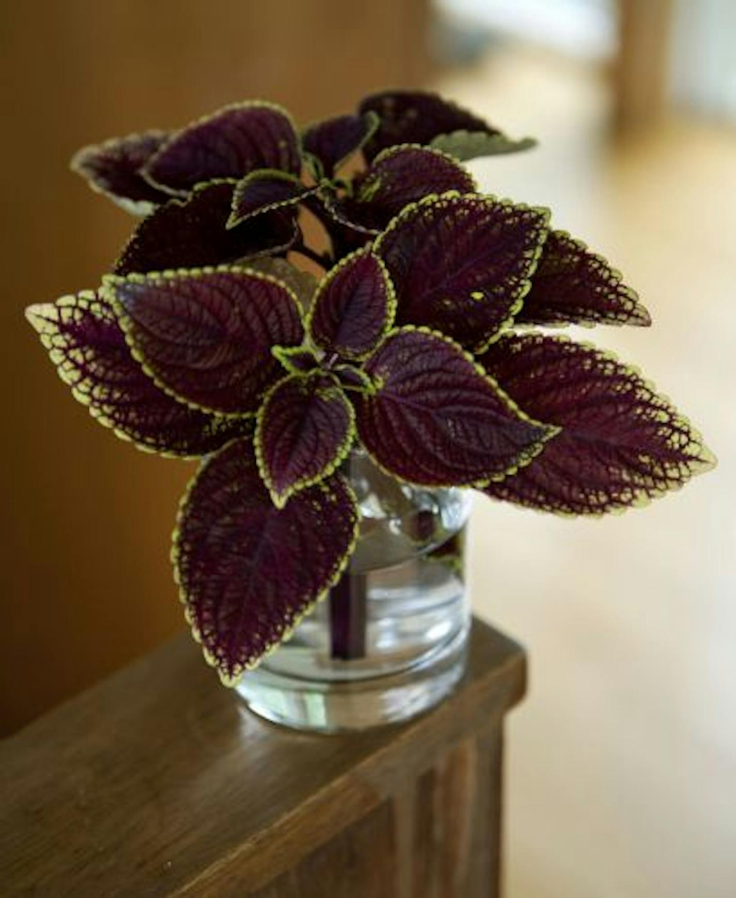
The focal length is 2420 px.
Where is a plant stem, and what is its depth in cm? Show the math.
Location: (348, 617)
Edge pixels: (347, 660), (350, 573)
Apparent span = sqrt((350 - 347)^2 + (660 - 573)^2) = 87 px
Real span ≈ 3.1 cm
Distance from the camera = focal length * real span / apparent span = 2420 * 3.1 / 87 = 86.2 cm
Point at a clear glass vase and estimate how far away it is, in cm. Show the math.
Location: (377, 618)
Edge pixels: (315, 728), (453, 488)
Apparent span = sqrt((453 - 315)^2 + (728 - 488)^2) = 277 px
Real span ≈ 10.0 cm
Distance from the camera = focal length * real span / apparent span = 2420 * 10.0 / 277 = 87.4 cm
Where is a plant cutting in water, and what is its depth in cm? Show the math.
Location: (345, 345)
Edge pixels: (32, 307), (694, 431)
Apparent span = sqrt((694 - 32)^2 + (431 - 307)^2) = 674 px
Real span ≈ 21.8 cm
Distance from the camera = focal length * real span / apparent span = 2420 * 21.8 / 674 = 78.3 cm
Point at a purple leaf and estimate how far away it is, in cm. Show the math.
Location: (255, 557)
Edge pixels: (217, 670), (251, 445)
Apparent span = sqrt((251 - 217)^2 + (670 - 445)^2) = 228 px
Real span ≈ 7.3 cm
Distance from the camera = focal length * real span / apparent span = 2420 * 7.3 / 228 = 77.5 cm
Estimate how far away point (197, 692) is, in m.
0.916
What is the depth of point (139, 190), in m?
0.867
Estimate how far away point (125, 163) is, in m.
0.874
